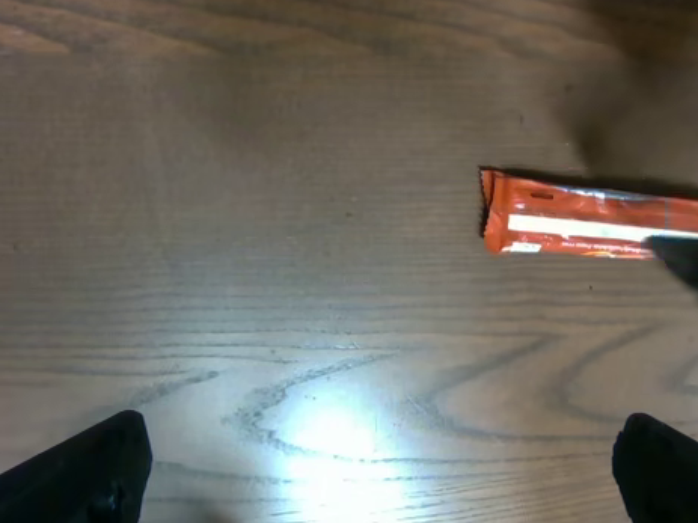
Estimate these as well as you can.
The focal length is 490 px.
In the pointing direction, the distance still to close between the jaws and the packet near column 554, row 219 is 22 centimetres.
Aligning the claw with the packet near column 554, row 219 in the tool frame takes 11 centimetres right and 4 centimetres down.
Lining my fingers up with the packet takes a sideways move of 11 centimetres right.
